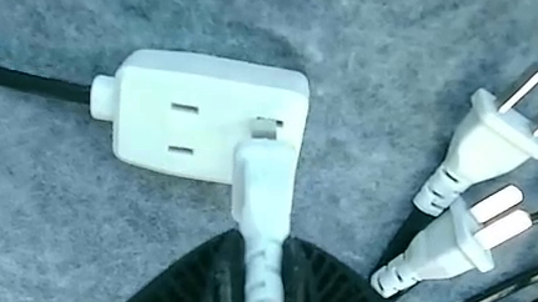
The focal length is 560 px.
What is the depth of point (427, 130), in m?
0.161
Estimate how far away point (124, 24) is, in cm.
15.0
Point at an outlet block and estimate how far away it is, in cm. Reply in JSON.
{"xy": [207, 117], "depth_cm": 14.1}
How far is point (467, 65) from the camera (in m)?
0.153
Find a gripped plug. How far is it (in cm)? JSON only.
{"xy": [261, 194], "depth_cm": 13.1}
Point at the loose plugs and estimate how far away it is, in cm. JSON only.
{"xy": [497, 141], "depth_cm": 15.0}
